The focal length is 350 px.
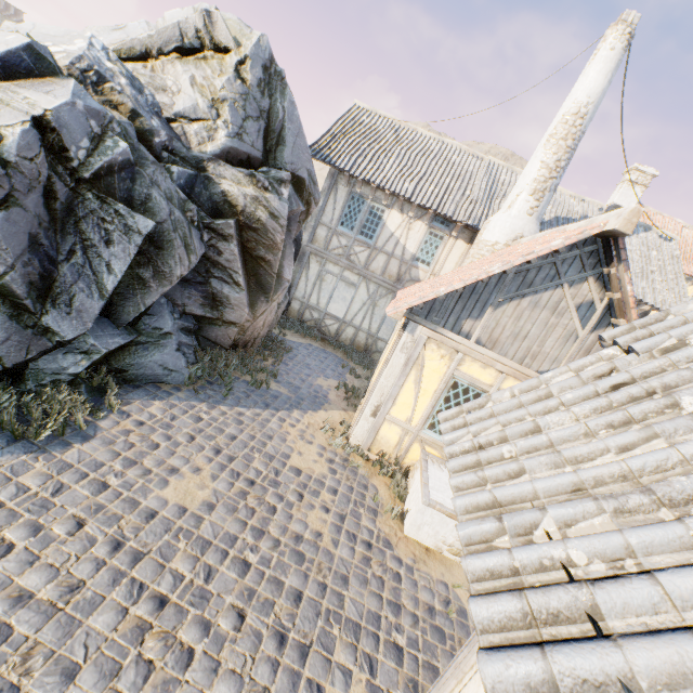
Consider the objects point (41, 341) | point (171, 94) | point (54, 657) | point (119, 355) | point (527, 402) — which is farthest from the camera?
point (171, 94)

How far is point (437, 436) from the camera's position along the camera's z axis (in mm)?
6953

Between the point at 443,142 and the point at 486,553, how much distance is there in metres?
15.7

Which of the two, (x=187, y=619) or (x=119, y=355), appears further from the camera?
(x=119, y=355)

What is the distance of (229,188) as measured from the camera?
7664 mm

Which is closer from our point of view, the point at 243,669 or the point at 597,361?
the point at 597,361

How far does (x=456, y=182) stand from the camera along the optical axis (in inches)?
496

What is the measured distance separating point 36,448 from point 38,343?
1.62 metres

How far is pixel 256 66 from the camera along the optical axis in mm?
7910

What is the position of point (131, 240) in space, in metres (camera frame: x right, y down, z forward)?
(-3.59, -1.76, 5.79)

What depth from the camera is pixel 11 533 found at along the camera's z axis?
11.2ft

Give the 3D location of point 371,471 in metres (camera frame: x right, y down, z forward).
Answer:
(0.51, 2.50, 6.93)

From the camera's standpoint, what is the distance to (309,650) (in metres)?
3.59

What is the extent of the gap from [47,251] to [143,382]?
2.53m

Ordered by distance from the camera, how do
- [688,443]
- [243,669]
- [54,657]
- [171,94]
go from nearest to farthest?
[688,443] → [54,657] → [243,669] → [171,94]

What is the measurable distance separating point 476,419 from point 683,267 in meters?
26.0

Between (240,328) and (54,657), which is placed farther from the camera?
(240,328)

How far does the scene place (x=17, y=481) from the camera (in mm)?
3896

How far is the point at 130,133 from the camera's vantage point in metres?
6.20

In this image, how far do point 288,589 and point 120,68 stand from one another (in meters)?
9.30

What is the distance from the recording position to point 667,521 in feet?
4.05

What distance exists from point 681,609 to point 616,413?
100 cm

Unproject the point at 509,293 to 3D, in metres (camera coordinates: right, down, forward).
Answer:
(2.89, -0.93, 6.15)
